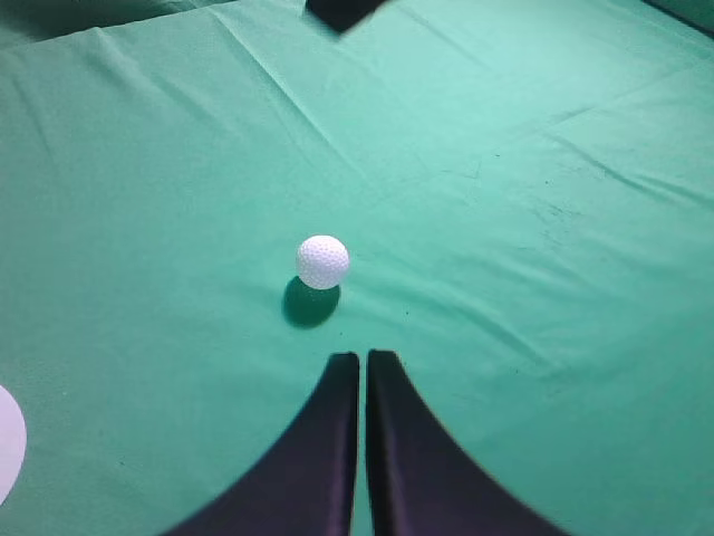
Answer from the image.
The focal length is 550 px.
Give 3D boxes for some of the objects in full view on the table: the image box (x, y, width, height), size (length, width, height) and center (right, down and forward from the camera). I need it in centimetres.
- white golf ball: [297, 236, 53, 54], [3.6, 3.3, 3.9], [-2.6, 0.2, 40.0] cm

